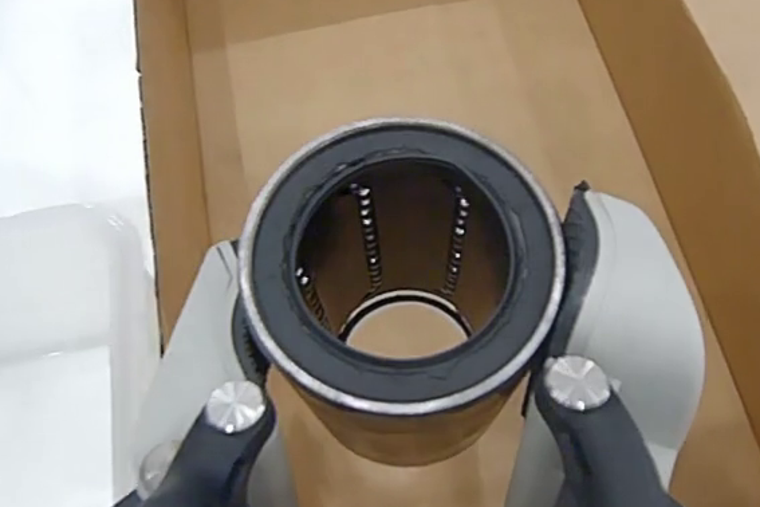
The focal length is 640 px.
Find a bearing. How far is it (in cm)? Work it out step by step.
Location: (404, 384)
Opposite edges: (299, 391), (511, 157)
Size in the image = sqrt((511 - 299)^2 + (391 - 157)^2) = 316 px
Real size: about 5.2 cm
Depth = focal length * real size / size in the image = 640 * 5.2 / 316 = 10.5 cm
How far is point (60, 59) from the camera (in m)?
0.325
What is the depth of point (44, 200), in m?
0.297
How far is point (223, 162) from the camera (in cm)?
29.7
